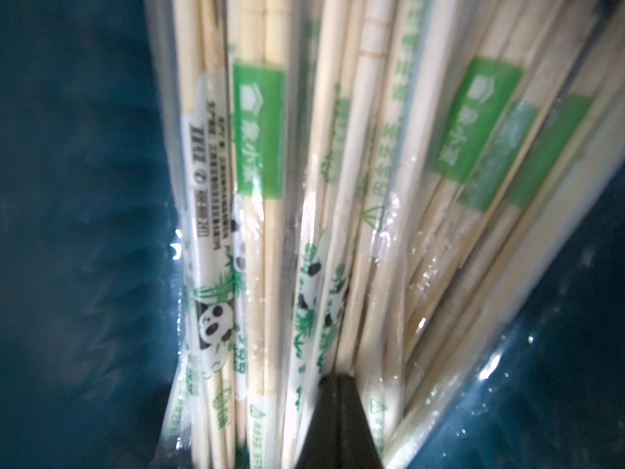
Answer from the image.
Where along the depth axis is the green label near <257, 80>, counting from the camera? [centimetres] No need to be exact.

Maybe 6 centimeters.

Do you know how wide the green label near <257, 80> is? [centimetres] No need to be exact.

1 centimeter wide.

